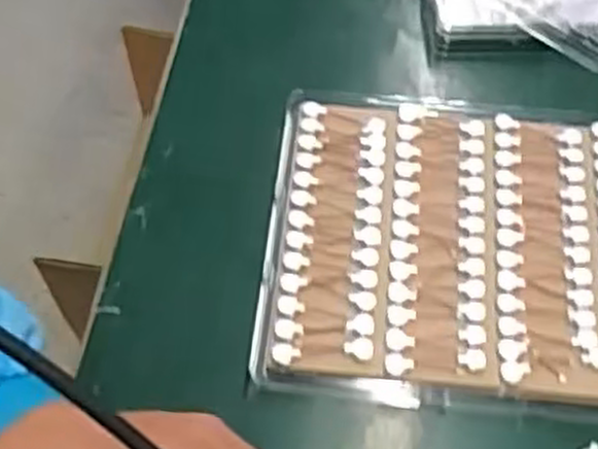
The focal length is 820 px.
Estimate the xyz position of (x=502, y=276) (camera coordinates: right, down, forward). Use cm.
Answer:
(9.6, 2.5, 38.4)

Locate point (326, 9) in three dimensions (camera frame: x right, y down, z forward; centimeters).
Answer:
(1.7, -12.7, 50.3)

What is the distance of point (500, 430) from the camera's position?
35.9cm

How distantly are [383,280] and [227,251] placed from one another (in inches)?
3.21

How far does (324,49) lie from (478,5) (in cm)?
9.0

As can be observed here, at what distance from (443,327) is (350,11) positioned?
22.0cm

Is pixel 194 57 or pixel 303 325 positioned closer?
pixel 303 325

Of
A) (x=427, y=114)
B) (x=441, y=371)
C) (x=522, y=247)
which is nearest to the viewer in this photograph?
(x=441, y=371)

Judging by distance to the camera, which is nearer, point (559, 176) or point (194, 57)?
point (559, 176)

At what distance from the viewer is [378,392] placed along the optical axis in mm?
364

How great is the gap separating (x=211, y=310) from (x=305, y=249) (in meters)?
0.054

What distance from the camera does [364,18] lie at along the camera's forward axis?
496 mm

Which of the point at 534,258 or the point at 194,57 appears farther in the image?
the point at 194,57

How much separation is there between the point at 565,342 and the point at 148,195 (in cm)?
21.8

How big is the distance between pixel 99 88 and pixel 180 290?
1.124 m

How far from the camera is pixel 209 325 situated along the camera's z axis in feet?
1.269

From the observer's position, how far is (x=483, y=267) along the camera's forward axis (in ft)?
1.268

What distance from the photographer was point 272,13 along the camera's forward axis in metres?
0.506

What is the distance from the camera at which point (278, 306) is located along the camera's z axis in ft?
1.222

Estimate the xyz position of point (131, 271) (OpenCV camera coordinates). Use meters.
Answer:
(-0.083, 0.024, 0.404)

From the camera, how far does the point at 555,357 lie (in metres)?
0.360

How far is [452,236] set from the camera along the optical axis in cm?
39.6

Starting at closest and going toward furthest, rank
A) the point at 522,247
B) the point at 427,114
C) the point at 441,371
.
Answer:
the point at 441,371 < the point at 522,247 < the point at 427,114
